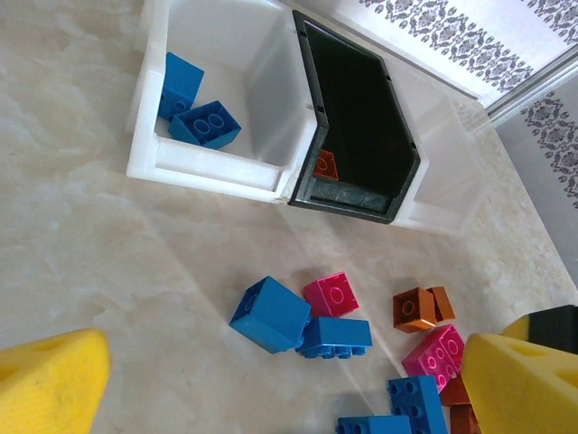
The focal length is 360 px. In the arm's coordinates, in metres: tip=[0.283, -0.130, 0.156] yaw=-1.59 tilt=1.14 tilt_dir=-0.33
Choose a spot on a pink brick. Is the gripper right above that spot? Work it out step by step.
Pink brick: pixel (330, 296)
Where the gripper would land: (141, 402)
Gap right in the image ≈ 0.118 m
Gap up in the image ≈ 0.079 m
Image right, in the arm's axes = (cos(yaw), sin(yaw)) = (cos(-1.59), sin(-1.59)) = (-0.019, -1.000)
Image up, in the arm's axes = (-sin(yaw), cos(yaw)) = (1.000, -0.019)
Move = gap right · image right + gap up · image up = 0.118 · (-0.019, -1.000) + 0.079 · (1.000, -0.019) = (0.077, -0.120) m
Goal = tip + move = (0.283, -0.130) + (0.077, -0.120) = (0.360, -0.250) m
Length of the move = √(0.077² + (-0.120)²) = 0.143 m
Lined up (within 0.02 m)? 0.143 ≥ 0.02, so no
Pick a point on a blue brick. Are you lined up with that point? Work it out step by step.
Blue brick: pixel (272, 316)
Where the gripper would land: (141, 402)
Gap right in the image ≈ 0.062 m
Gap up in the image ≈ 0.051 m
Image right, in the arm's axes = (cos(yaw), sin(yaw)) = (cos(-1.59), sin(-1.59)) = (-0.019, -1.000)
Image up, in the arm's axes = (-sin(yaw), cos(yaw)) = (1.000, -0.019)
Move = gap right · image right + gap up · image up = 0.062 · (-0.019, -1.000) + 0.051 · (1.000, -0.019) = (0.050, -0.063) m
Goal = tip + move = (0.283, -0.130) + (0.050, -0.063) = (0.333, -0.193) m
Length of the move = √(0.050² + (-0.063)²) = 0.080 m
Lined up (within 0.02 m)? 0.080 ≥ 0.02, so no
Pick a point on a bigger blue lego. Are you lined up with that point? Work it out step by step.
Bigger blue lego: pixel (414, 395)
Where the gripper would land: (141, 402)
Gap right in the image ≈ 0.194 m
Gap up in the image ≈ 0.015 m
Image right, in the arm's axes = (cos(yaw), sin(yaw)) = (cos(-1.59), sin(-1.59)) = (-0.019, -1.000)
Image up, in the arm's axes = (-sin(yaw), cos(yaw)) = (1.000, -0.019)
Move = gap right · image right + gap up · image up = 0.194 · (-0.019, -1.000) + 0.015 · (1.000, -0.019) = (0.011, -0.194) m
Goal = tip + move = (0.283, -0.130) + (0.011, -0.194) = (0.294, -0.324) m
Length of the move = √(0.011² + (-0.194)²) = 0.194 m
Lined up (within 0.02 m)? 0.194 ≥ 0.02, so no
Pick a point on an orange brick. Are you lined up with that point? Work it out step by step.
Orange brick: pixel (414, 305)
Where the gripper would land: (141, 402)
Gap right in the image ≈ 0.213 m
Gap up in the image ≈ 0.090 m
Image right, in the arm's axes = (cos(yaw), sin(yaw)) = (cos(-1.59), sin(-1.59)) = (-0.019, -1.000)
Image up, in the arm's axes = (-sin(yaw), cos(yaw)) = (1.000, -0.019)
Move = gap right · image right + gap up · image up = 0.213 · (-0.019, -1.000) + 0.090 · (1.000, -0.019) = (0.086, -0.215) m
Goal = tip + move = (0.283, -0.130) + (0.086, -0.215) = (0.369, -0.345) m
Length of the move = √(0.086² + (-0.215)²) = 0.232 m
Lined up (within 0.02 m)? 0.232 ≥ 0.02, so no
